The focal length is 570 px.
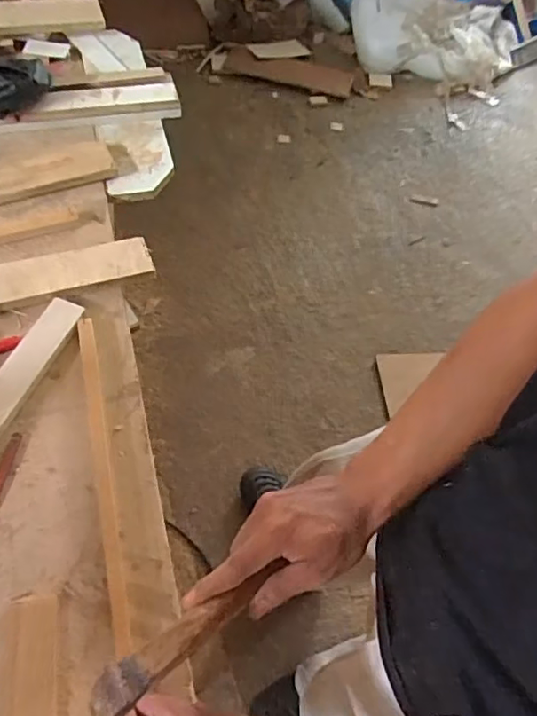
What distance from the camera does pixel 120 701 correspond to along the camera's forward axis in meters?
0.395

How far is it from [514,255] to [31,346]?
5.542 ft

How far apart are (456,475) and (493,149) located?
2.224 metres

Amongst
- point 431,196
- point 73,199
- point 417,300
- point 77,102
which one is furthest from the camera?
point 431,196

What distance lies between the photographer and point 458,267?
1867 mm

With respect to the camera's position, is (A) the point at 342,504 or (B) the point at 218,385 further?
(B) the point at 218,385

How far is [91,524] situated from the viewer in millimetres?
615

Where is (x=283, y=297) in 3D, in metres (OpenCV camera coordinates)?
(0.045, -0.193, 1.742)

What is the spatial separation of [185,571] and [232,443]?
0.320 meters

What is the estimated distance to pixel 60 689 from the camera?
0.531m

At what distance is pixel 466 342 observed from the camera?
475mm

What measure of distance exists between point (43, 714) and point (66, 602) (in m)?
0.090

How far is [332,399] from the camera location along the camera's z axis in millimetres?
1576

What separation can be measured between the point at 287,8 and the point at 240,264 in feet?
4.975

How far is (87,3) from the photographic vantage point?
3.517 ft

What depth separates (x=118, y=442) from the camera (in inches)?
26.09

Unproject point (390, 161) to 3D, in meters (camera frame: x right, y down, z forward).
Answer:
(0.468, -0.766, 2.164)

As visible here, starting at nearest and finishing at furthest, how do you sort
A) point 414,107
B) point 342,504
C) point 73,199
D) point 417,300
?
point 342,504 → point 73,199 → point 417,300 → point 414,107

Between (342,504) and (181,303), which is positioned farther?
(181,303)

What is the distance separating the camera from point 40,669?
0.536m

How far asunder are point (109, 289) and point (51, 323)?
0.094 metres

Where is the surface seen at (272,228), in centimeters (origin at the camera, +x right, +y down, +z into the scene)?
(1.4, -44.4, 189.1)

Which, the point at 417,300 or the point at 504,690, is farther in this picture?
the point at 417,300
